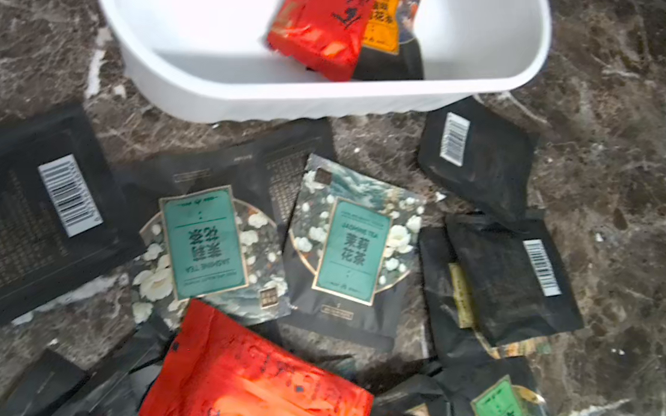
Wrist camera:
1. So how far away from us is the surface at (522, 260) in this picture in cm? Write numbers in words.
thirty centimetres
2. Between the surface at (530, 288) and the surface at (522, 260), what's the distance in cm? Write numbers in words.
two centimetres
3. What's the camera's distance to the surface at (13, 391) in cm? Write numbers in words.
fifteen centimetres
4. What's the camera depth reading for the surface at (378, 319) in cm? Write numbers in words.
twenty-five centimetres
